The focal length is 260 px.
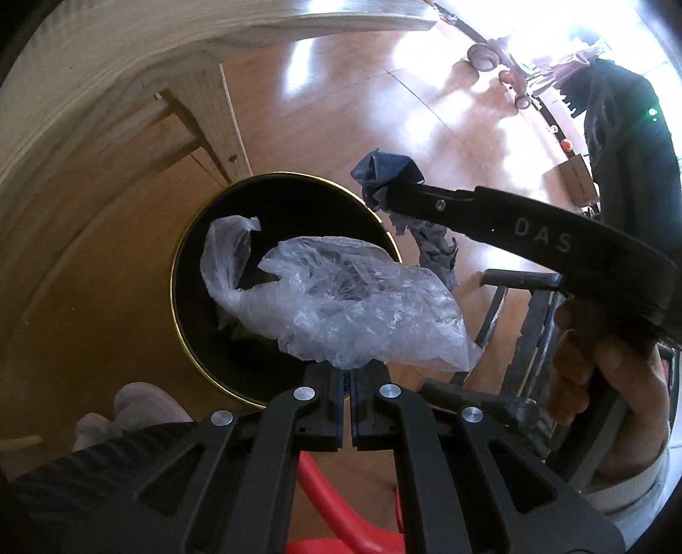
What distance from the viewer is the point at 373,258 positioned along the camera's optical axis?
0.135 m

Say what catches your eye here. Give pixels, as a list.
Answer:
- clear crumpled plastic bag (341, 307)
- wrapper (385, 170)

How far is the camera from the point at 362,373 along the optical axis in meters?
0.097

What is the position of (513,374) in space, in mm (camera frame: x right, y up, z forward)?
(373, -214, 452)

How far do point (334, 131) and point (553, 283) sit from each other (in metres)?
0.740

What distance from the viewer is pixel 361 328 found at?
0.110m

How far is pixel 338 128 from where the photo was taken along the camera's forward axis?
701 mm

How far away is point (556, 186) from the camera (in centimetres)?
139.3

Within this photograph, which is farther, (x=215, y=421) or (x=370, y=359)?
(x=370, y=359)

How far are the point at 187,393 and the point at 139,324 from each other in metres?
0.177

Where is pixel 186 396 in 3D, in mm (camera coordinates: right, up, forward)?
(-327, -252, 437)

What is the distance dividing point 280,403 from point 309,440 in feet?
0.050

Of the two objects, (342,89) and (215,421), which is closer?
(215,421)

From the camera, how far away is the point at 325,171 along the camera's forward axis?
65.2 cm

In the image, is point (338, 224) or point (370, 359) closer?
point (370, 359)

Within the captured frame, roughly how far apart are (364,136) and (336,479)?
0.973 m

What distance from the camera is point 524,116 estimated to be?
1494 millimetres

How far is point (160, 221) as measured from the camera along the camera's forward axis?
462mm
